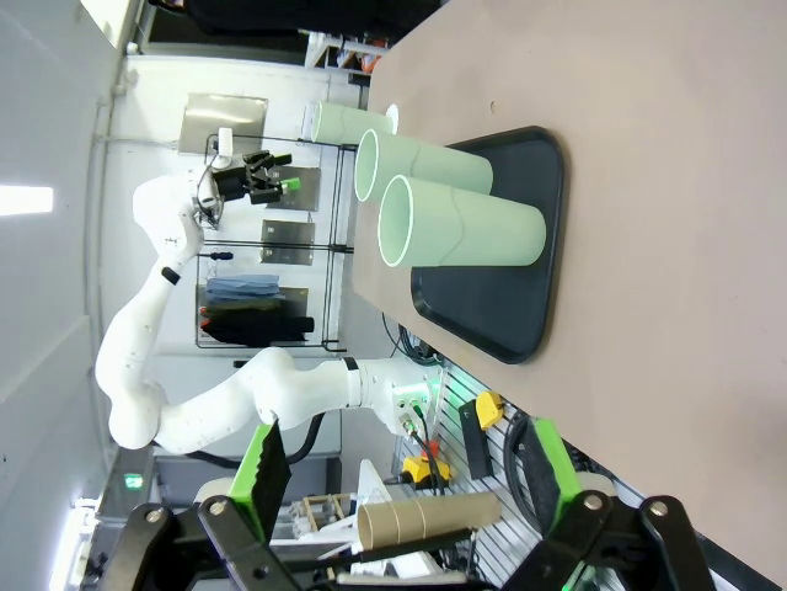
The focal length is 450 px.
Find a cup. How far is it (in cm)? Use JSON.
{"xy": [386, 154], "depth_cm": 47.0}
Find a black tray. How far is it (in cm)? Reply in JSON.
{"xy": [493, 307], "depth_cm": 53.5}
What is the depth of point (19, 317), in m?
2.148
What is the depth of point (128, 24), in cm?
313.6
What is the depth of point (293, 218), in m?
4.188
